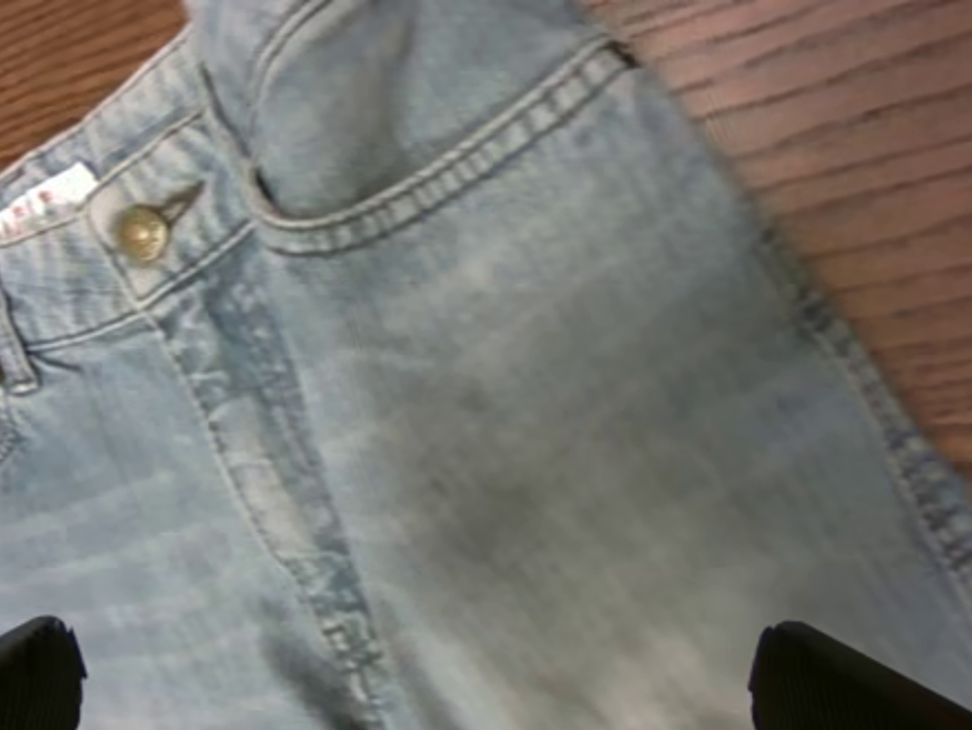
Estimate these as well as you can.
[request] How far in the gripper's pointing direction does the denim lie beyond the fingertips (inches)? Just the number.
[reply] 4.8
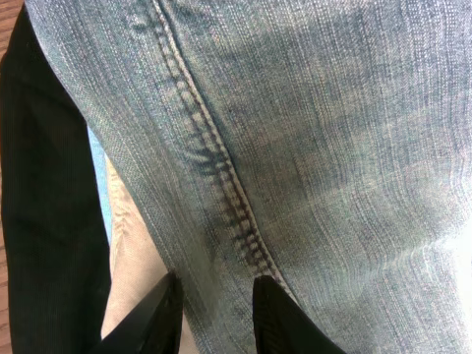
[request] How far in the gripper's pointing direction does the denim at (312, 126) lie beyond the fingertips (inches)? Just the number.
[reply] 1.0
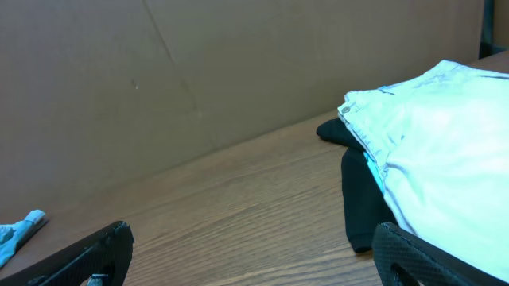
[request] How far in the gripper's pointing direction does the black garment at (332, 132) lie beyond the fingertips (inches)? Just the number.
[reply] 15.1
